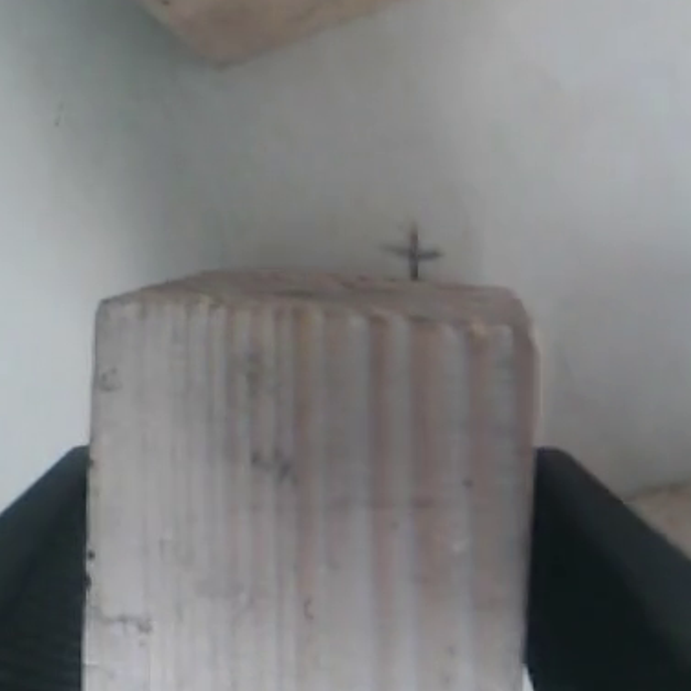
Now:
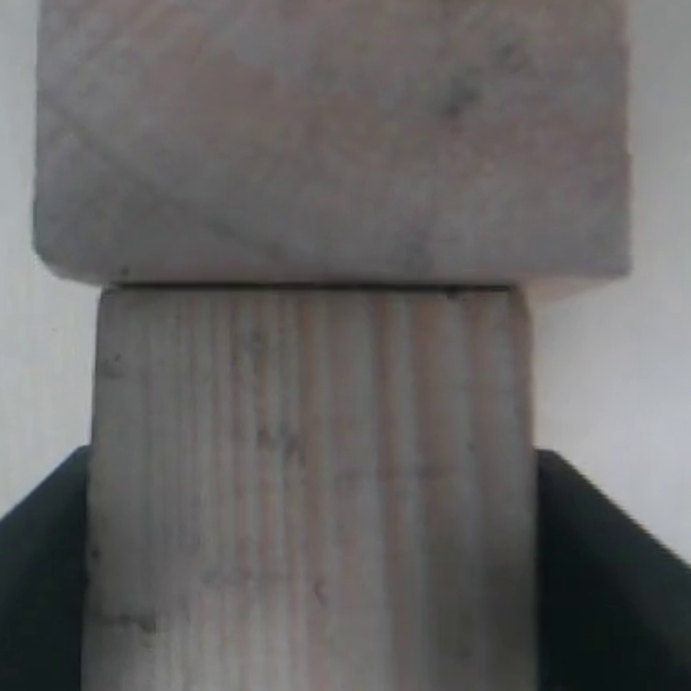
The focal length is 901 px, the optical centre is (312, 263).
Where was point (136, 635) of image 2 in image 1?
moved
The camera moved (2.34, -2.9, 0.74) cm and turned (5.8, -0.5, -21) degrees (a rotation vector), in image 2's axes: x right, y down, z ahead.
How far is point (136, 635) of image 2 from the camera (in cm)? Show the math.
Match in image 1: it moved, so can't triangulate
Depth ≈ 8.7 cm
